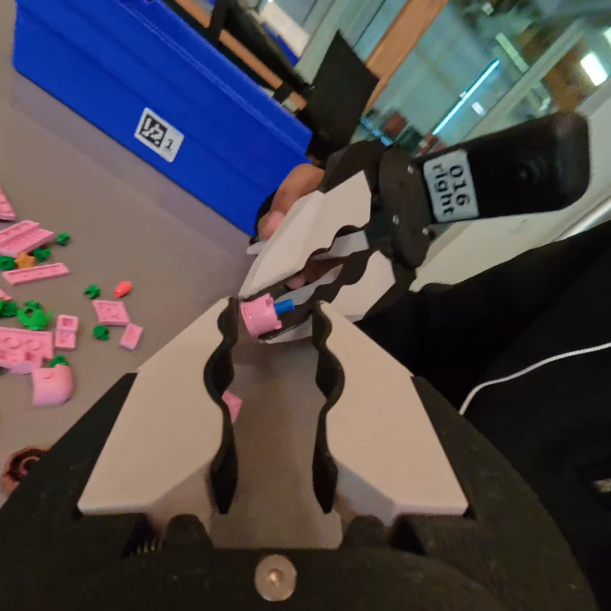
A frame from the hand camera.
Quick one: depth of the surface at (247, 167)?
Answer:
In this image, the depth of the surface at (247, 167) is roughly 36.2 cm.
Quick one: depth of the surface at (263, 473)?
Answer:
In this image, the depth of the surface at (263, 473) is roughly 19.1 cm.
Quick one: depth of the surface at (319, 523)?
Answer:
In this image, the depth of the surface at (319, 523) is roughly 19.2 cm.
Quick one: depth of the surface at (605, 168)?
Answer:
In this image, the depth of the surface at (605, 168) is roughly 266.5 cm.
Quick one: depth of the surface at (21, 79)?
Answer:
In this image, the depth of the surface at (21, 79) is roughly 32.1 cm.
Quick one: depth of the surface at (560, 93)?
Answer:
In this image, the depth of the surface at (560, 93) is roughly 379.3 cm.
